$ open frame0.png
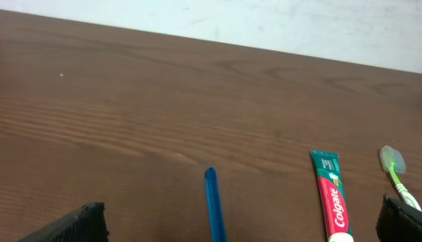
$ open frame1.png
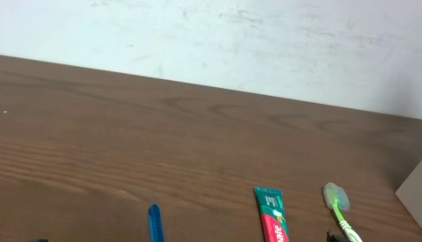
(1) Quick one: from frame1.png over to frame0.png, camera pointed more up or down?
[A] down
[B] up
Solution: [A]
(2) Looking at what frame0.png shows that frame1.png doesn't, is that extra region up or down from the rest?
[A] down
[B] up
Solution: [A]
